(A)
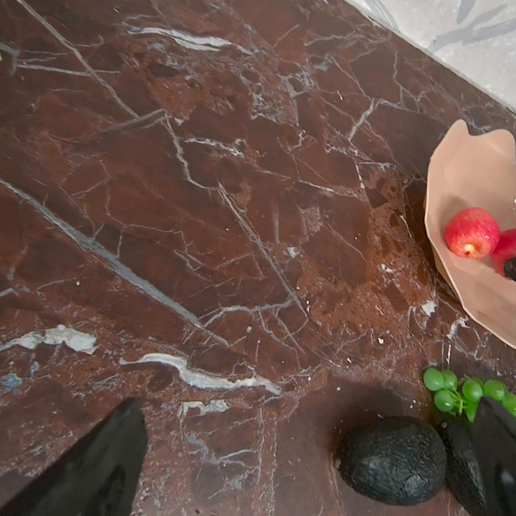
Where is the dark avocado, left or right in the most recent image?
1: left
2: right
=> 2
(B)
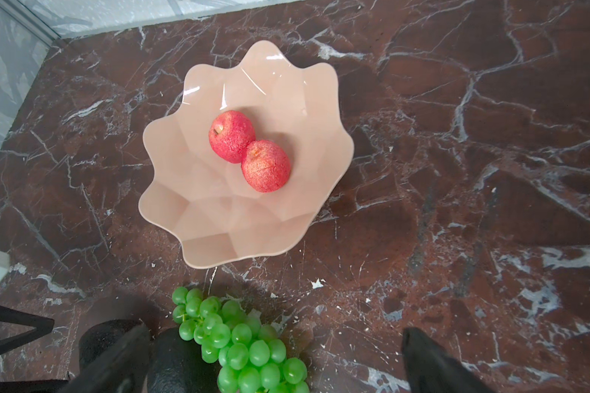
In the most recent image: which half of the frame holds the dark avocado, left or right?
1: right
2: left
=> 2
